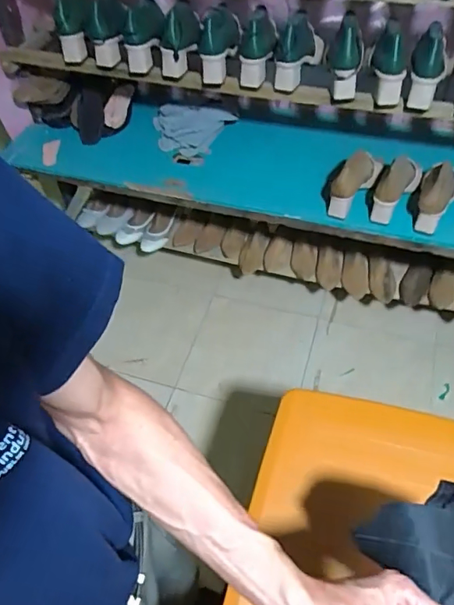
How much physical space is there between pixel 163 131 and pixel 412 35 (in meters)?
0.686

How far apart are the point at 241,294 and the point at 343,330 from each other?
1.363 ft

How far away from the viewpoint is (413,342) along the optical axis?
166.6 centimetres

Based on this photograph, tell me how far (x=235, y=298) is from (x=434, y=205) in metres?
0.942

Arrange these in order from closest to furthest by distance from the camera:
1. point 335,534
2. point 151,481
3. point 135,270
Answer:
point 151,481 < point 335,534 < point 135,270

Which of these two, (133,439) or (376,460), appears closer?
(133,439)

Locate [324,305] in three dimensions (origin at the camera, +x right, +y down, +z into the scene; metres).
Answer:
(0.367, 0.010, 1.791)

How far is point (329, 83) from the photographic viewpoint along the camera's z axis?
1.114 m

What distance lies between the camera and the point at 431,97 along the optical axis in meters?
0.967

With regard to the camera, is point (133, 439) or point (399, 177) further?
point (399, 177)

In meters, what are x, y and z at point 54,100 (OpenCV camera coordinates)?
(-0.516, -0.602, 1.415)

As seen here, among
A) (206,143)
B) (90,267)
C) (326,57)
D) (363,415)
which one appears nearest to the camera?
(90,267)

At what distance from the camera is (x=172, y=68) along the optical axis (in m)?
1.100

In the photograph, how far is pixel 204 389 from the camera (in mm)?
1647

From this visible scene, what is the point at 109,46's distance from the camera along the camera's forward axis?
1124mm

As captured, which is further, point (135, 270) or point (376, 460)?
point (135, 270)

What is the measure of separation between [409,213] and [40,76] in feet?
3.587

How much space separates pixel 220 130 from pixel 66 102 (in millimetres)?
477

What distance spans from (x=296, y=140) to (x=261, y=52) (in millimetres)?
365

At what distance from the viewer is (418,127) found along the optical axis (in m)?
1.357

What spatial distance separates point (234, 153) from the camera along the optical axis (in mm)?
1384

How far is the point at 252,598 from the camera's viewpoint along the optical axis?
389 millimetres

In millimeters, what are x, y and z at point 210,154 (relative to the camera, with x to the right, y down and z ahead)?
(-48, -423, 1358)
